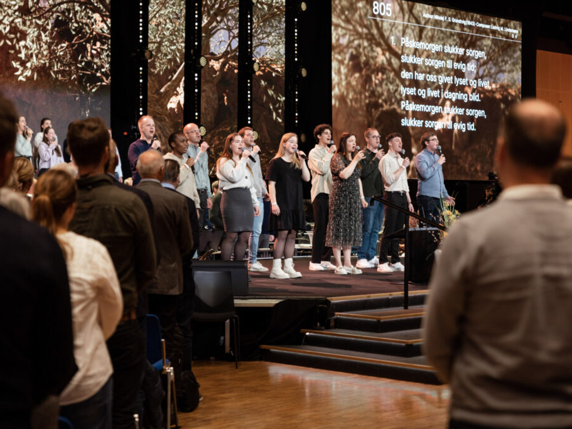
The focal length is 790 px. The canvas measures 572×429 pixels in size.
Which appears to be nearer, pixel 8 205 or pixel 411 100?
pixel 8 205

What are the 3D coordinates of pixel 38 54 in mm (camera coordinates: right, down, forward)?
(-2695, -1745, 8633)

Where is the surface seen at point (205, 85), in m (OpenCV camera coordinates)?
(-1.01, -1.61, 9.84)

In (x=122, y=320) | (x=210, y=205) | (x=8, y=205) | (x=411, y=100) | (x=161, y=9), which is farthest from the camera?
(x=411, y=100)

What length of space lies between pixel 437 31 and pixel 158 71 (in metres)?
4.42

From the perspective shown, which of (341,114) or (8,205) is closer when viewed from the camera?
(8,205)

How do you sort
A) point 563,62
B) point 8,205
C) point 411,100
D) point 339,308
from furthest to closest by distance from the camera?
point 563,62 > point 411,100 > point 339,308 > point 8,205

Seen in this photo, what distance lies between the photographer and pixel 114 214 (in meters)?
2.79

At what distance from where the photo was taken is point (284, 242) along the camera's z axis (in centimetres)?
786

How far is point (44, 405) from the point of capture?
1700mm

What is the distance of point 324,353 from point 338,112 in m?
5.09

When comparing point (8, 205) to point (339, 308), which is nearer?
point (8, 205)

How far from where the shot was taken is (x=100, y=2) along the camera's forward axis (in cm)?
895

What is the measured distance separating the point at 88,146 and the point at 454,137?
9.77 metres

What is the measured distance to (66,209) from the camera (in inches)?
93.1

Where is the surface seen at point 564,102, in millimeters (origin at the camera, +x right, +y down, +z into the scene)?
(5556, -2228, 15610)

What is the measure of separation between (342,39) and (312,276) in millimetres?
3932

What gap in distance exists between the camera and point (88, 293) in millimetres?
2309

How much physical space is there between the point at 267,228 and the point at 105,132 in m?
6.47

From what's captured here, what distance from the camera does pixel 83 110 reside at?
8.93m

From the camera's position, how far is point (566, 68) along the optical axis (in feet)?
51.0

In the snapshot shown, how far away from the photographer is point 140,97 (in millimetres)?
9163

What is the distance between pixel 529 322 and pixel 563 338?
0.27 feet
